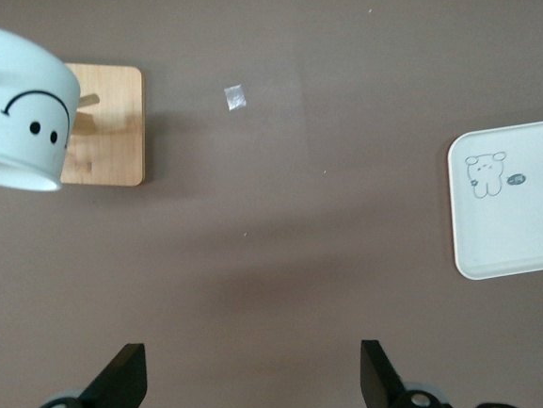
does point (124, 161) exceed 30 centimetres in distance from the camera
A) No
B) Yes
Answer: B
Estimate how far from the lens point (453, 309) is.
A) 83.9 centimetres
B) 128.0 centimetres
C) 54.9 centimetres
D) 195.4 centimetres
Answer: C
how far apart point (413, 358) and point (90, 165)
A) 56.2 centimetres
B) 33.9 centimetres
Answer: A
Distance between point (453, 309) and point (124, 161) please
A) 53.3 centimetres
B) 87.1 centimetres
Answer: A
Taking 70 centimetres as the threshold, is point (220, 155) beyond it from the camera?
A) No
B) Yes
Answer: A
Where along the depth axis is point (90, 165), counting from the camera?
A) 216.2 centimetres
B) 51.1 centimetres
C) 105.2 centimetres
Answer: B
